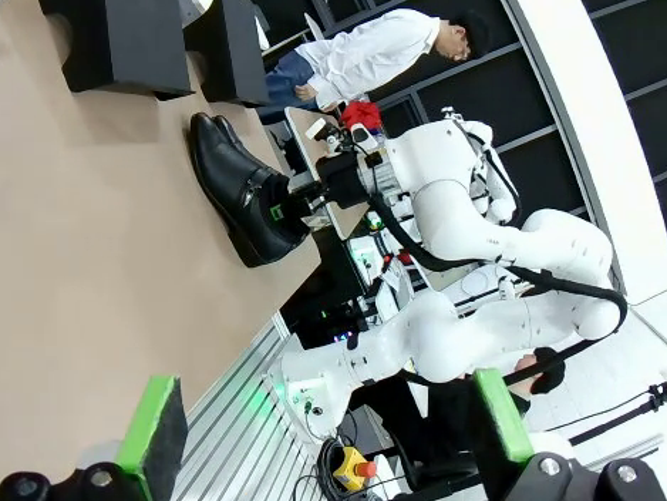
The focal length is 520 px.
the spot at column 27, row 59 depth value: 467 millimetres
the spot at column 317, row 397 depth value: 1051 millimetres
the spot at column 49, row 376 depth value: 367 millimetres
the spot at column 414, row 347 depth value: 1003 millimetres
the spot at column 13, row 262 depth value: 375 millimetres
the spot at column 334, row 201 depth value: 817 millimetres
